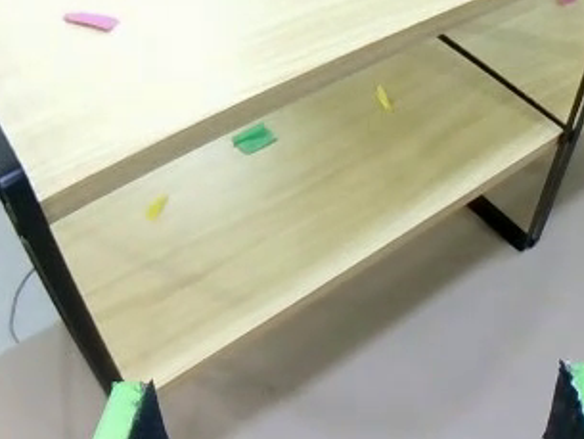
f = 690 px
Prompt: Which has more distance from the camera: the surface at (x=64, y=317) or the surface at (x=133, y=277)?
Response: surface at (x=133, y=277)

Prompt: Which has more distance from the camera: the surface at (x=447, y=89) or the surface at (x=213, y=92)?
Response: surface at (x=447, y=89)

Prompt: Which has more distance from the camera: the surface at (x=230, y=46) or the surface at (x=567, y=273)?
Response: surface at (x=567, y=273)

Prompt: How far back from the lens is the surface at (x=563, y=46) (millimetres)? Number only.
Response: 614

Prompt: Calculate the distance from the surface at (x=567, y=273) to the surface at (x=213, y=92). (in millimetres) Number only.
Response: 469

